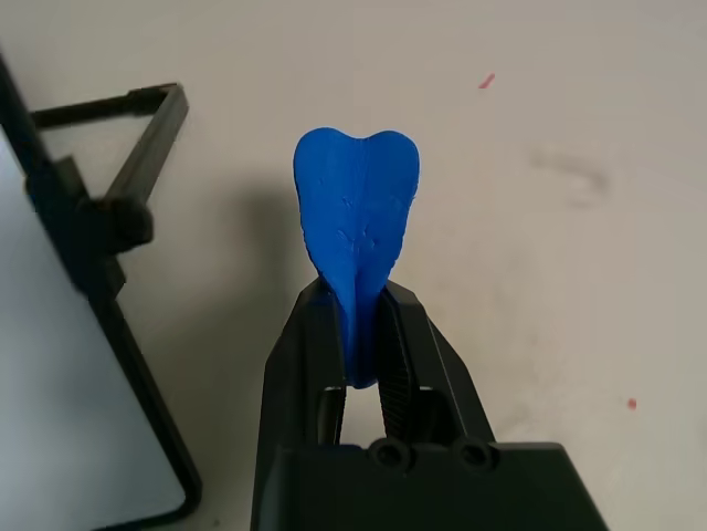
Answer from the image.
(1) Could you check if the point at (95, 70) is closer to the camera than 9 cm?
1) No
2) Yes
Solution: 1) No
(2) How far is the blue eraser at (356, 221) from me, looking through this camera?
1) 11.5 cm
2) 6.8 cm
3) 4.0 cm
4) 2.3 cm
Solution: 1) 11.5 cm
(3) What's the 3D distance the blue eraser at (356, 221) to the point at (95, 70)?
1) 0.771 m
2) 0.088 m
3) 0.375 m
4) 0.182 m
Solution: 4) 0.182 m
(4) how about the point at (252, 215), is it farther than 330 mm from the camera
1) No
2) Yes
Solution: 1) No
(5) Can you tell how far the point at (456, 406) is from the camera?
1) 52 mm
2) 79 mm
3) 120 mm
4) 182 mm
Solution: 2) 79 mm
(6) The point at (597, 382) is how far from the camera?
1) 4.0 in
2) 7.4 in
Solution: 2) 7.4 in
